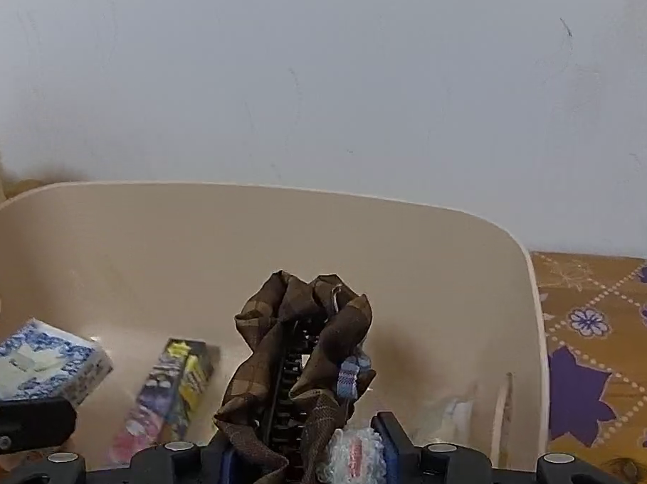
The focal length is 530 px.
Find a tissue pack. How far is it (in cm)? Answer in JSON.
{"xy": [35, 366], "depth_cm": 19.1}
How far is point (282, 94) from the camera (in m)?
0.370
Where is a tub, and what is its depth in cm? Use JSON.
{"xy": [388, 259], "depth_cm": 25.5}
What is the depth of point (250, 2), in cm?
32.9
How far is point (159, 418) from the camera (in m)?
0.264
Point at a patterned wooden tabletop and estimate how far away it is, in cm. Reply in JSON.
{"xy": [623, 359], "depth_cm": 30.8}
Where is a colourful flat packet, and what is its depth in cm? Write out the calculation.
Position in the image: (167, 394)
Endpoints: (140, 391), (192, 418)
Size in the image = sqrt((192 - 140)^2 + (418 - 391)^2) = 59 px
Real size: about 3.3 cm
Depth = focal length * real size / size in the image = 530 * 3.3 / 59 = 29.6 cm
